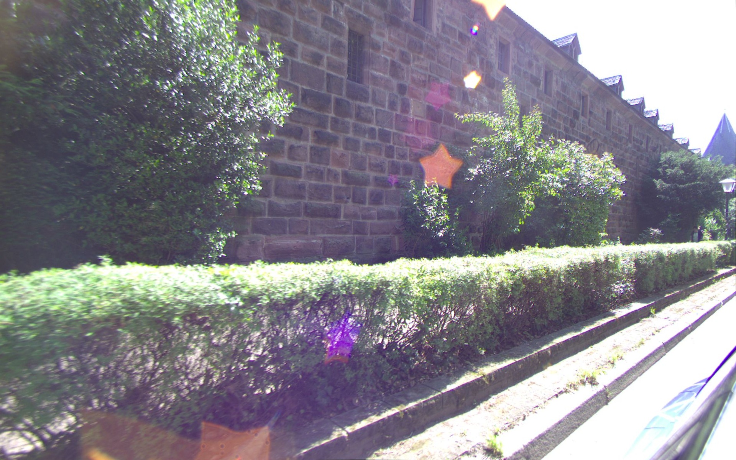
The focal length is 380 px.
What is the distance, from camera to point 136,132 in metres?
4.83

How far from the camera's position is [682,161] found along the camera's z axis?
25.5 meters

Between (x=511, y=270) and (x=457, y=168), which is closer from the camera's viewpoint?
(x=511, y=270)

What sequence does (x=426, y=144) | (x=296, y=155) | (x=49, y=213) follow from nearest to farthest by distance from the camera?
(x=49, y=213) < (x=296, y=155) < (x=426, y=144)

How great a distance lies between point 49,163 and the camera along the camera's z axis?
4.30 m

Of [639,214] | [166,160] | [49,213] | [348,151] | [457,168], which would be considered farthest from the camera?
[639,214]

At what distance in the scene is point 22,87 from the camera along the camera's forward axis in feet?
12.4

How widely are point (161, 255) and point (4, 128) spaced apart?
2127 mm

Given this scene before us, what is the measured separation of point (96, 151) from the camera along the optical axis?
455 centimetres

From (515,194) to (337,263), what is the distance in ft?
16.0

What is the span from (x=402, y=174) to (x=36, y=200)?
794cm

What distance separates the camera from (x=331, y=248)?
351 inches

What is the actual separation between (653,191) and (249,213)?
95.2ft

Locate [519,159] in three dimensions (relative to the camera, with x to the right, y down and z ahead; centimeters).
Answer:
(419, -170, 1016)

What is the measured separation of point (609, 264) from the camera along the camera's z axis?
5617mm

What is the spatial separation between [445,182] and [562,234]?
7.42 meters

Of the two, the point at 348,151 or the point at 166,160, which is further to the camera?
the point at 348,151

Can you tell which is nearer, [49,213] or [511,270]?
[511,270]

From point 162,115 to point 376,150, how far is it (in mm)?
5736

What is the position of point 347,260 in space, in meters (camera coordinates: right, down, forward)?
(-0.37, 0.83, 9.29)

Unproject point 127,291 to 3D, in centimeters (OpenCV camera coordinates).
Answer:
(-321, 87, 519)

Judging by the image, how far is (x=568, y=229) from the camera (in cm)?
1400

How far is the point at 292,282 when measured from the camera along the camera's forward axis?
7.78 meters
